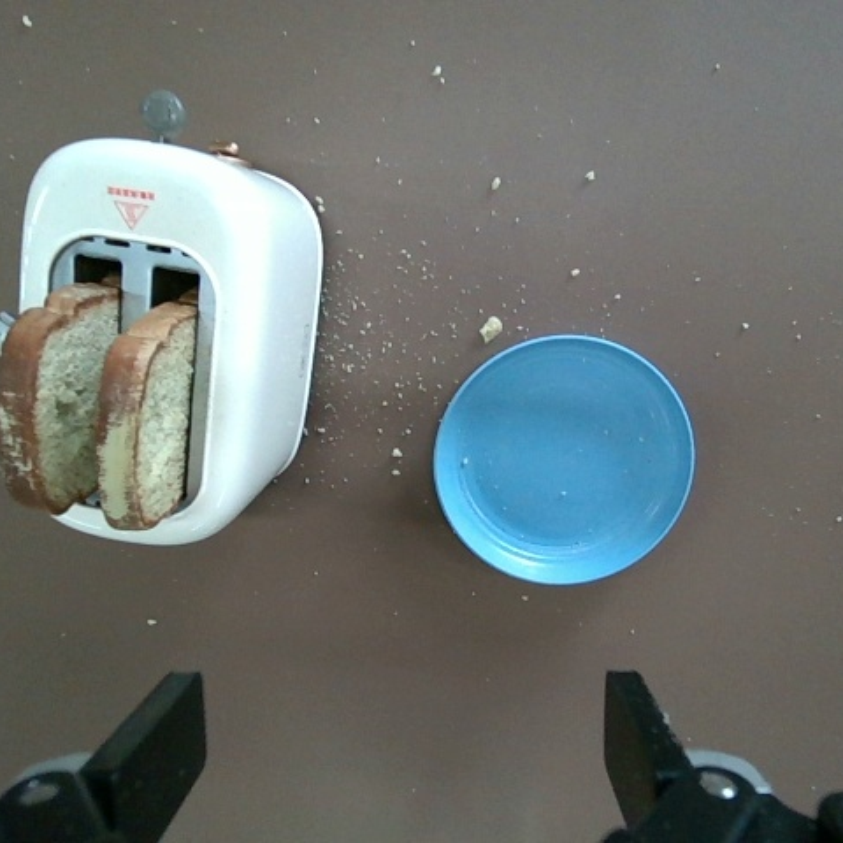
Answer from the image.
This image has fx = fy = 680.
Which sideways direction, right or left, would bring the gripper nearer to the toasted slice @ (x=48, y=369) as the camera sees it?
Left
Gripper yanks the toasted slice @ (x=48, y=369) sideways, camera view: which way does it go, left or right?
Right
